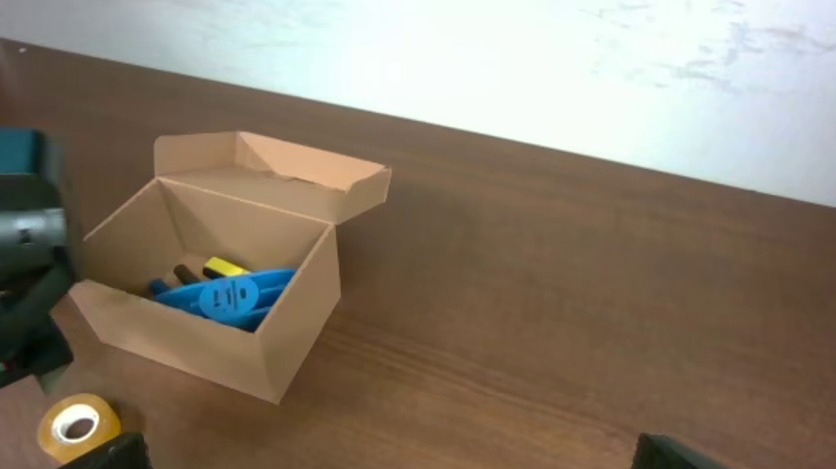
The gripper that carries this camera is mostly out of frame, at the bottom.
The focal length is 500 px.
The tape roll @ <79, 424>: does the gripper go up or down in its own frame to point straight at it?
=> It's down in the gripper's frame.
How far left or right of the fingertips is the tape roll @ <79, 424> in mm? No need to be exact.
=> I'd say 267 mm to the left.
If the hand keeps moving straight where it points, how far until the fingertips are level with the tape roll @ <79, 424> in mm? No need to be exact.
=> The tape roll @ <79, 424> is 253 mm ahead.
